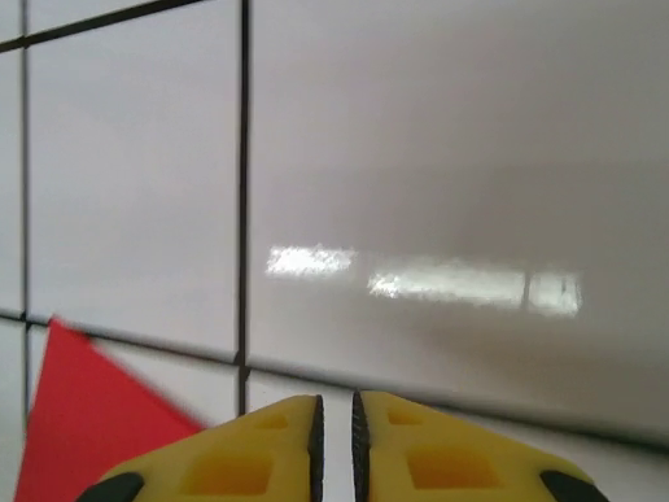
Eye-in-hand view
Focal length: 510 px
**Question:** Gripper-to-paper at (x=82, y=446) alignment offset, please. Measure in centimeters.
**Answer:** 8.5 left and 6.9 down

**Question:** Distance the end effector must still advance to come level with the paper at (x=82, y=446) in centimeters?
**Answer:** 5.2

